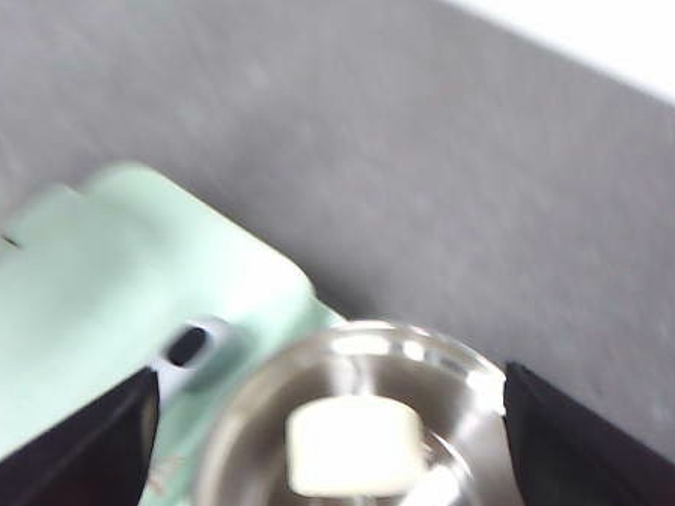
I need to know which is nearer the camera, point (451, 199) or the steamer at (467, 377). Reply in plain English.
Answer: Between point (451, 199) and the steamer at (467, 377), the one closer to the camera is the steamer at (467, 377).
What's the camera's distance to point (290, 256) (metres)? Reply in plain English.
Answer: From the lens, point (290, 256) is about 0.500m away.
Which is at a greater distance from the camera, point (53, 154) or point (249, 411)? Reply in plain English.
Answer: Of point (53, 154) and point (249, 411), the camera is farther from point (53, 154).
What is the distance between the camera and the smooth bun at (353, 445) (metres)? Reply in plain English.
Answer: Along the camera's viewing axis, the smooth bun at (353, 445) is 0.303m out.
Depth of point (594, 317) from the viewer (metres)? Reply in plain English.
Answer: Looking through the camera, point (594, 317) is about 0.483m away.
